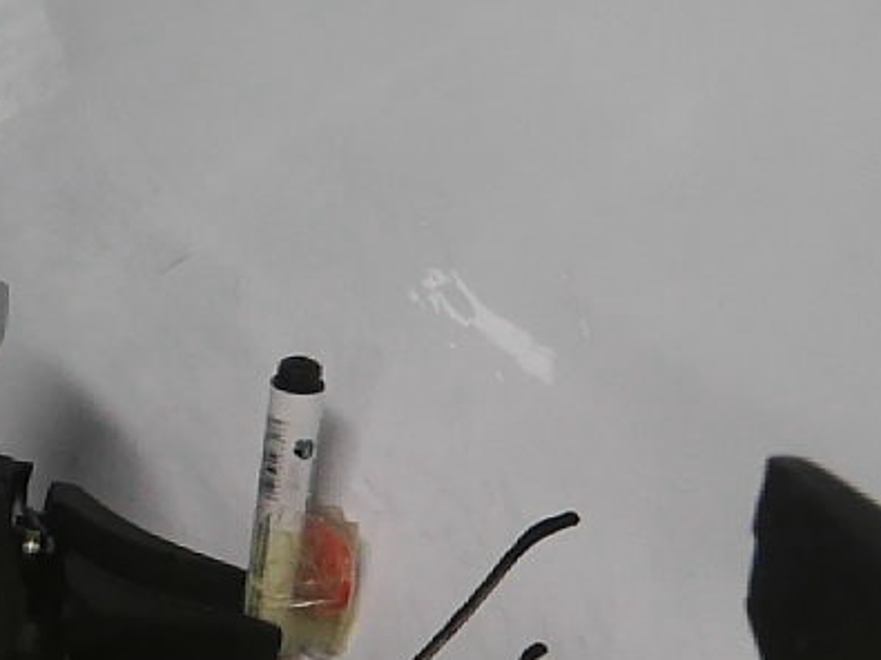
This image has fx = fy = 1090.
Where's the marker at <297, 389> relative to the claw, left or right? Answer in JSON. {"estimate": "left"}
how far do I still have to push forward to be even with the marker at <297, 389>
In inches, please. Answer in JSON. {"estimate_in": 8.3}
